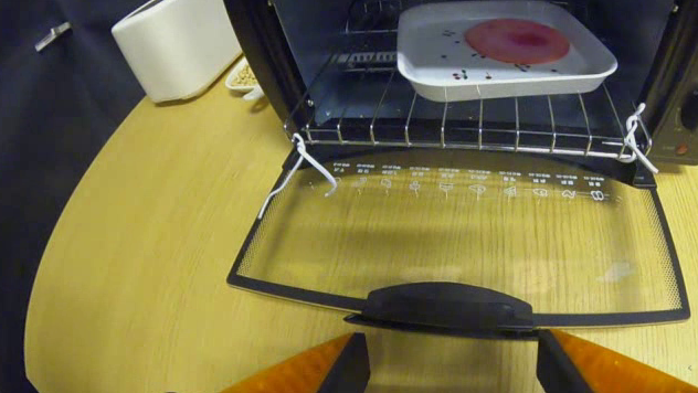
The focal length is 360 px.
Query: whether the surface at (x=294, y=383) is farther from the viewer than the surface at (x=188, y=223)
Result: no
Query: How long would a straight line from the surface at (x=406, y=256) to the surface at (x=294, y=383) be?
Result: 0.131 m
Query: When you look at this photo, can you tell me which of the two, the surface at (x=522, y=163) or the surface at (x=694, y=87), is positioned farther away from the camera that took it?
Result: the surface at (x=522, y=163)
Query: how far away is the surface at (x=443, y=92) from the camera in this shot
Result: 0.201 m
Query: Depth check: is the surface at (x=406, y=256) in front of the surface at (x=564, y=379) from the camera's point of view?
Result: no
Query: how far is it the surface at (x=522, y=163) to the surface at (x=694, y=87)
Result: 0.139 m
